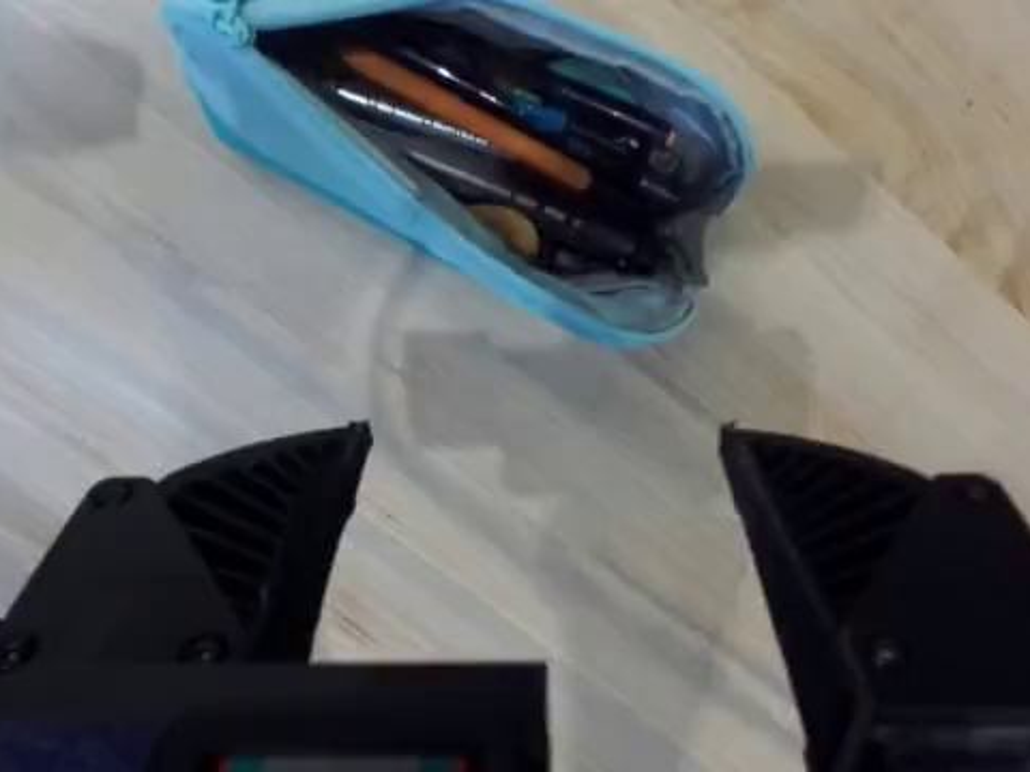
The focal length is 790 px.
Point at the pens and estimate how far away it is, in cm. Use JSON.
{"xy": [486, 123], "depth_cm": 31.5}
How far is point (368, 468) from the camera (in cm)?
39.1
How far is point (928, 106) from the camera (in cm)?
35.1
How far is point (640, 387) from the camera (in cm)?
38.1
